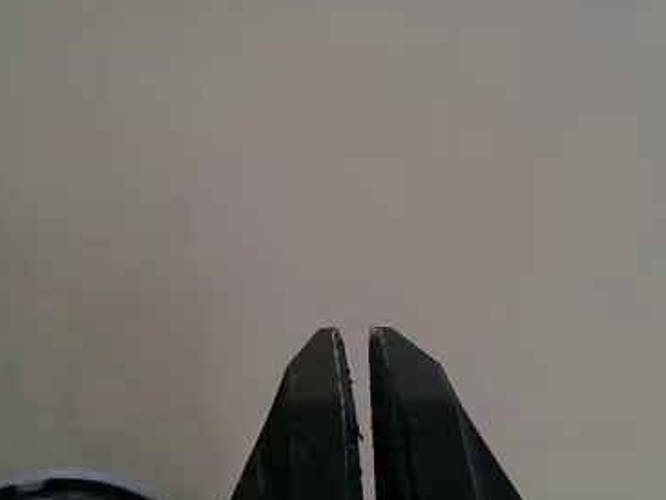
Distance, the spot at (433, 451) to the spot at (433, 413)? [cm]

about 0.5 cm

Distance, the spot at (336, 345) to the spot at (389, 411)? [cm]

about 1.4 cm

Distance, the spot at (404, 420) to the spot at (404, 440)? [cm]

about 0.3 cm

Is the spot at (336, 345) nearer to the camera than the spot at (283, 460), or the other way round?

the spot at (283, 460)

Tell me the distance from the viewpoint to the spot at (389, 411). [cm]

about 8.3 cm

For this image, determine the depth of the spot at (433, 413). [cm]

about 7.9 cm

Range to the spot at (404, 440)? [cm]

about 7.7 cm

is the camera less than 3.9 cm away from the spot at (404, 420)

no

